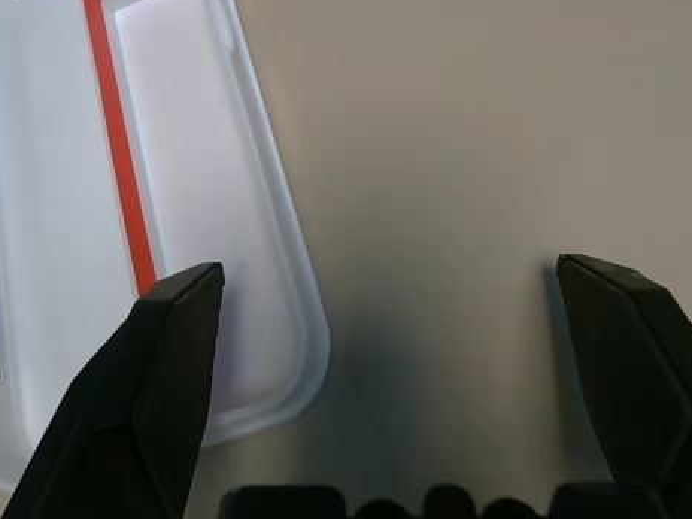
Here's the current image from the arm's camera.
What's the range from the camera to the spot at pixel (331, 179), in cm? It's roughly 14 cm from the lens.
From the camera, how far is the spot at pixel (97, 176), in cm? I'd estimate 16 cm.
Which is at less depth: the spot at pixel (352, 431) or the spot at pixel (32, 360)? Pretty sure it's the spot at pixel (352, 431).
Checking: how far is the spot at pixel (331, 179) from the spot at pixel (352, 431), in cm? Approximately 6 cm.
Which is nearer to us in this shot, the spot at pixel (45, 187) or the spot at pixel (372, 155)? That's the spot at pixel (372, 155).
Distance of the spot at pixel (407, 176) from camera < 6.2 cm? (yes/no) No.
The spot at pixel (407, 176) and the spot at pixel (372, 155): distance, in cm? Estimated: 1 cm.
